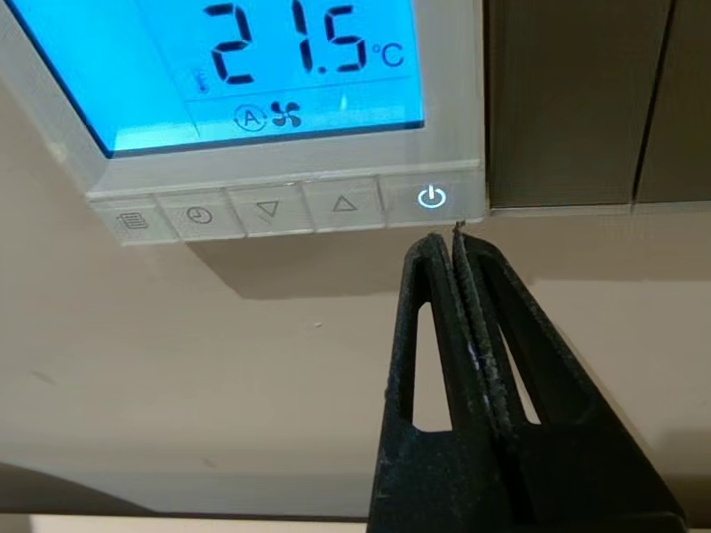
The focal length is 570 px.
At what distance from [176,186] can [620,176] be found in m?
0.084

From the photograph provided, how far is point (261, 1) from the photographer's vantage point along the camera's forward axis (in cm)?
8.8

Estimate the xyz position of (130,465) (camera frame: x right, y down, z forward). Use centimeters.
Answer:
(-10.6, 9.4, 27.1)

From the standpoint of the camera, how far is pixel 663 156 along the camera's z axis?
10.0 centimetres

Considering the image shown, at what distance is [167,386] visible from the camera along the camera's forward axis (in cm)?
21.1

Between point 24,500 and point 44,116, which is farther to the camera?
point 24,500

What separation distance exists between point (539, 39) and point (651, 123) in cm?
2.5

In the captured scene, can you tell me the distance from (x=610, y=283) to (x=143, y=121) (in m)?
0.118

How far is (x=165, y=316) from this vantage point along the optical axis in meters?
0.178

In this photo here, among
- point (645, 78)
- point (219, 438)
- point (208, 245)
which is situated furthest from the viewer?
point (219, 438)

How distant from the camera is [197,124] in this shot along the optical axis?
0.106m

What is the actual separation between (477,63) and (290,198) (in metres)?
0.044

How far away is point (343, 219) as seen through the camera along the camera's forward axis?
118mm

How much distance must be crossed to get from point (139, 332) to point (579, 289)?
13.4 centimetres

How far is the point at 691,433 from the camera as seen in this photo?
0.207 metres

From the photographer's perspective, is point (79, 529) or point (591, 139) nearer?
point (591, 139)

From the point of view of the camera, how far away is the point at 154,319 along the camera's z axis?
179 millimetres

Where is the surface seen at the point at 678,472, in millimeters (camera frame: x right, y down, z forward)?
(132, 84, 231)

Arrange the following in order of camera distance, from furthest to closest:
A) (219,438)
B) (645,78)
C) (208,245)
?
(219,438) → (208,245) → (645,78)

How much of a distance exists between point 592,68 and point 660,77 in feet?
0.036

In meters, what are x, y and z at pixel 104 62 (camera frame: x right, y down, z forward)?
(-0.042, -0.034, 0.098)

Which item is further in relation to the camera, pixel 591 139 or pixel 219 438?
pixel 219 438

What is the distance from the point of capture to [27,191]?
0.468ft
